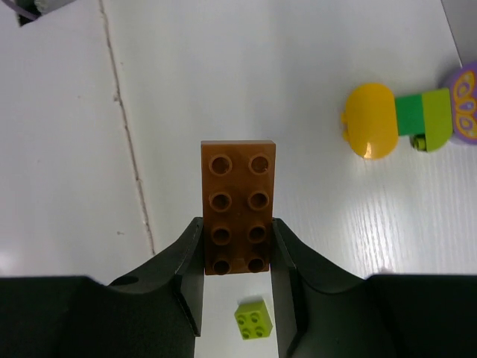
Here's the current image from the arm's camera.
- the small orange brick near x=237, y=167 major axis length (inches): 2.4
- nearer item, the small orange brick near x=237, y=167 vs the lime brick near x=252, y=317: small orange brick
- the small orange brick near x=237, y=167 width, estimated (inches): 1.2
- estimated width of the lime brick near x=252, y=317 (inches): 1.3
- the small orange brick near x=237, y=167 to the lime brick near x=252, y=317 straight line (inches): 9.6
